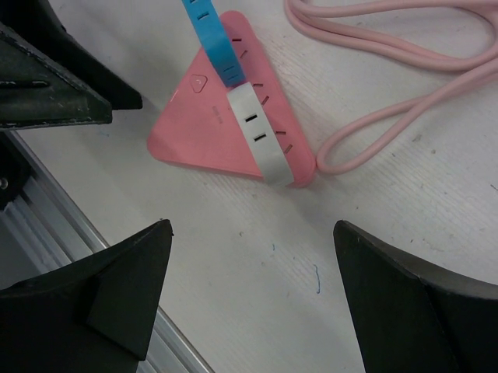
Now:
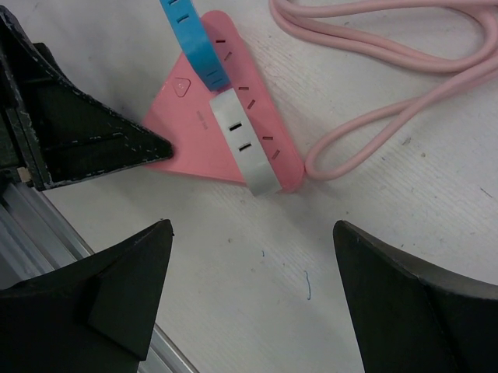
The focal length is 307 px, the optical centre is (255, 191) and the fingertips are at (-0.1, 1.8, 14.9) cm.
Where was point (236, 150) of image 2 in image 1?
[251, 140]
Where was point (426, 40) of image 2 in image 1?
[438, 39]
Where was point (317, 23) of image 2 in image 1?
[330, 23]
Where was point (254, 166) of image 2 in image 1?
[269, 156]
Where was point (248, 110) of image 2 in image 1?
[263, 105]
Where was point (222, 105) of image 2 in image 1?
[238, 97]
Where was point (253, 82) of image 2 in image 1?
[267, 80]
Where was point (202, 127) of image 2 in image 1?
[217, 122]
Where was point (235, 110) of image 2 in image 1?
[251, 103]
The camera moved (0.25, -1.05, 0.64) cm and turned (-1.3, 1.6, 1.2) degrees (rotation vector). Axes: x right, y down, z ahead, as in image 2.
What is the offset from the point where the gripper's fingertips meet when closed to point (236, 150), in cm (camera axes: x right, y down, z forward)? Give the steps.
Match in image 1: (251, 140)
Lens distortion: small
Corrected for the turn = (251, 140) rotated by (1.3, -1.6, -1.2) degrees = (241, 133)
Disparity in y = 133 − 150 = -17 px
Pixels from centre = 133 − 191 = -58 px
Depth = (focal length × move down − pixels from centre × move ahead) ÷ disparity = (307 × (-1.05) − (-58) × 0.64) ÷ (-17) = (-322.35 − (-37.12)) ÷ (-17) = -285.23 ÷ (-17) = 16.8 cm
Right of the camera = (x − centre x) × depth ÷ focal length = (236 − 255) × 16.8 ÷ 307 = -1.0 cm
Down from the camera = (y − centre y) × depth ÷ focal length = (150 − 191) × 16.8 ÷ 307 = -2.2 cm
Offset = (right, down, depth) − fingertips = (-1.0, -2.2, 16.8) − (-0.1, 1.8, 14.9) = (-0.9, -4.0, 1.9) cm
Between the fingers? no
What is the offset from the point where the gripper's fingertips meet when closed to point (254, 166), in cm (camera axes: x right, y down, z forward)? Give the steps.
Match in image 1: (269, 156)
Lens distortion: small
Corrected for the turn = (269, 156) rotated by (1.3, -1.6, -1.2) degrees = (260, 149)
Disparity in y = 149 − 166 = -17 px
Pixels from centre = 149 − 191 = -42 px
Depth = (focal length × move down − pixels from centre × move ahead) ÷ disparity = (307 × (-1.05) − (-42) × 0.64) ÷ (-17) = (-322.35 − (-26.88)) ÷ (-17) = -295.47 ÷ (-17) = 17.4 cm
Right of the camera = (x − centre x) × depth ÷ focal length = (254 − 255) × 17.4 ÷ 307 = -0.1 cm
Down from the camera = (y − centre y) × depth ÷ focal length = (166 − 191) × 17.4 ÷ 307 = -1.4 cm
Offset = (right, down, depth) − fingertips = (-0.1, -1.4, 17.4) − (-0.1, 1.8, 14.9) = (0.0, -3.2, 2.5) cm
Between the fingers? no
